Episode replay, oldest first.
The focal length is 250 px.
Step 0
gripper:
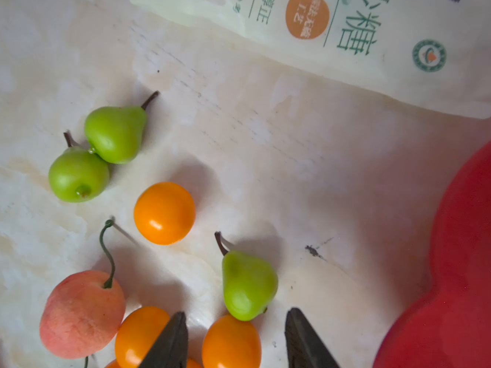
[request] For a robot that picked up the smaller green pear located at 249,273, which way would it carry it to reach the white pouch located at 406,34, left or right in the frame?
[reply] Right.
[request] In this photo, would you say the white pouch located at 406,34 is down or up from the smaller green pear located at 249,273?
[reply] Up.
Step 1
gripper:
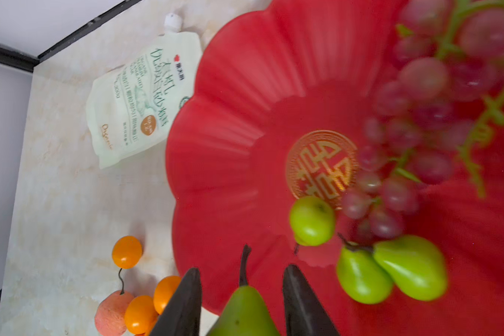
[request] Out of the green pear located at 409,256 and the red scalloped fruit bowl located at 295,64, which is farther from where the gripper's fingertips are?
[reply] The red scalloped fruit bowl.
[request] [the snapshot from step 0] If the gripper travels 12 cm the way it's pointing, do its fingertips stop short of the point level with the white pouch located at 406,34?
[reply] No.
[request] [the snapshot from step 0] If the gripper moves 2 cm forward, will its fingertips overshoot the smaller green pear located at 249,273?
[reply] No.
